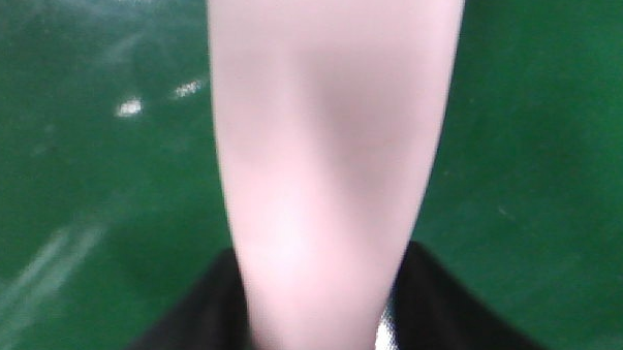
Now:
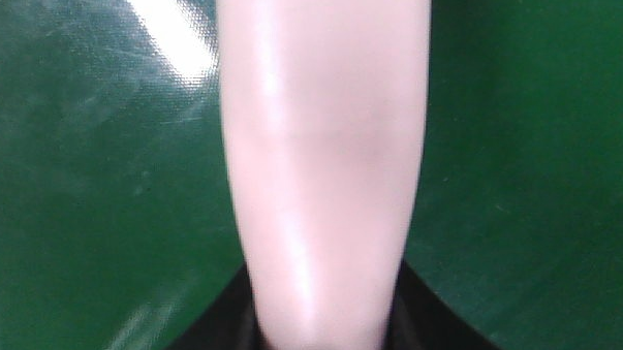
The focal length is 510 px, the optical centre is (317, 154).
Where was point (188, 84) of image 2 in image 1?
[116, 9]
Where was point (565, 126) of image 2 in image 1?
[600, 123]
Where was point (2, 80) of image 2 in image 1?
out of view
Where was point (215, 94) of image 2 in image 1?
[155, 29]
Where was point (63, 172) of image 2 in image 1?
out of view
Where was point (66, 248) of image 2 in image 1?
out of view
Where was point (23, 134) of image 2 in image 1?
out of view
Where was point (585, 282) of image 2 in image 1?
[579, 299]
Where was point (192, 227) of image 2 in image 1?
[113, 204]
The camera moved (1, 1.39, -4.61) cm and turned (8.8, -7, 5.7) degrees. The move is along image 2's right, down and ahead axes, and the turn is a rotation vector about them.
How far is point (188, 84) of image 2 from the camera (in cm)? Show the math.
Same point in image 1: (116, 9)
Lens distortion: small
With the camera's turn undone = (116, 9) rotated by (-8.8, 7, -5.7) degrees = (181, 111)
Disparity in y = 111 - 84 = 27 px
Pixels from centre = 111 - 154 = -43 px
Depth = (focal length × move down - pixels from centre × move ahead) / disparity = (510 × 1.39 - (-43) × (-4.61)) / 27 = (708.9 - 198.23) / 27 = 510.67 / 27 = 18.9 cm
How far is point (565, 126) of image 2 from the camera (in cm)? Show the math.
Same point in image 1: (600, 123)
Lens distortion: small
With the camera's turn undone = (600, 123) rotated by (-8.8, 7, -5.7) degrees = (686, 169)
Disparity in x = 686 - 565 = 121 px
Pixels from centre = 686 - 317 = 369 px
Depth = (focal length × move right - pixels from centre × move ahead) / disparity = (510 × 1 - 369 × (-4.61)) / 121 = (510 - (-1701.09)) / 121 = 2211.09 / 121 = 18.3 cm
